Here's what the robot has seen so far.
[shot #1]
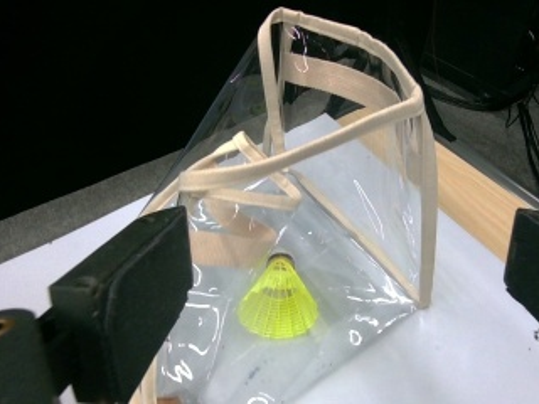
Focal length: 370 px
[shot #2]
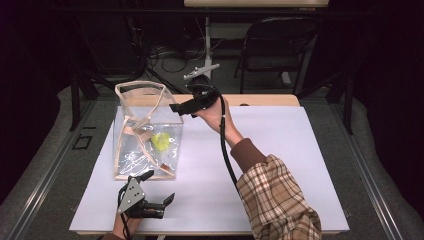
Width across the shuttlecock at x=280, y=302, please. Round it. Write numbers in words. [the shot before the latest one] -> Six centimetres.
